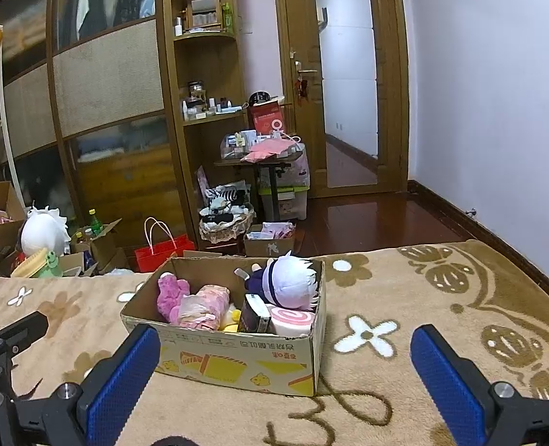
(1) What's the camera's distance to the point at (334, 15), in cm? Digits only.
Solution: 168.5
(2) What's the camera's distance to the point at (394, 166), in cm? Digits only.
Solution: 212.1
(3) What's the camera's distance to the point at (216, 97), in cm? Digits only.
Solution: 152.8
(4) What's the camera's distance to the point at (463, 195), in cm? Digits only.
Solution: 153.6
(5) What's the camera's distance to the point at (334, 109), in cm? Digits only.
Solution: 197.6
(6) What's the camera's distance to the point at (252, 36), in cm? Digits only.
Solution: 168.2
